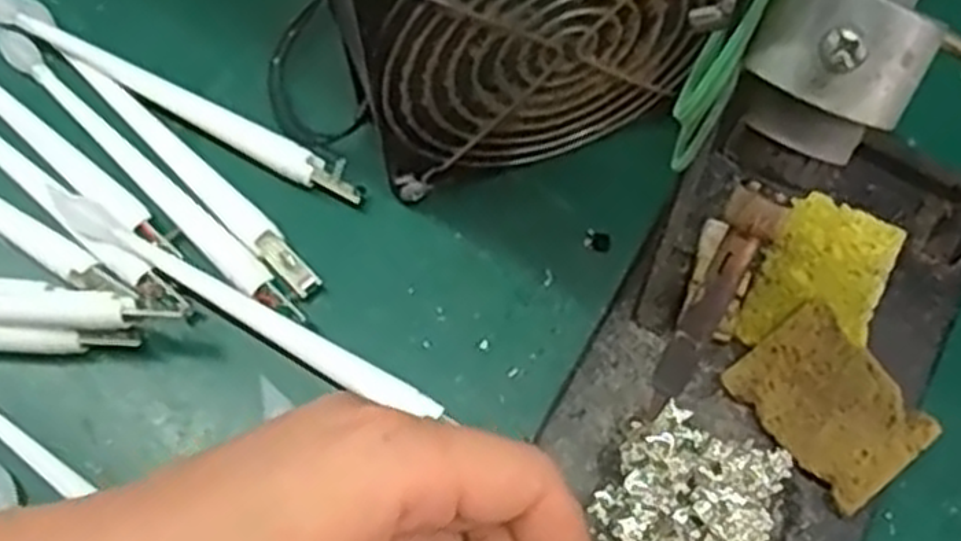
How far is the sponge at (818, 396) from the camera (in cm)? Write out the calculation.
Opposite edges: (765, 337), (896, 477)
Physical size ≈ 5.9 cm
Size in pixels = sqrt((896 - 765)^2 + (477 - 337)^2) = 192 px
Focal length ≈ 960 px
Depth = focal length * physical size / size in pixels = 960 * 5.9 / 192 = 29.5 cm
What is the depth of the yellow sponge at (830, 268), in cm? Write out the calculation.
Opposite edges: (815, 191), (752, 345)
Physical size ≈ 5.4 cm
Size in pixels = sqrt((815 - 752)^2 + (345 - 191)^2) = 166 px
Depth = focal length * physical size / size in pixels = 960 * 5.4 / 166 = 31.2 cm
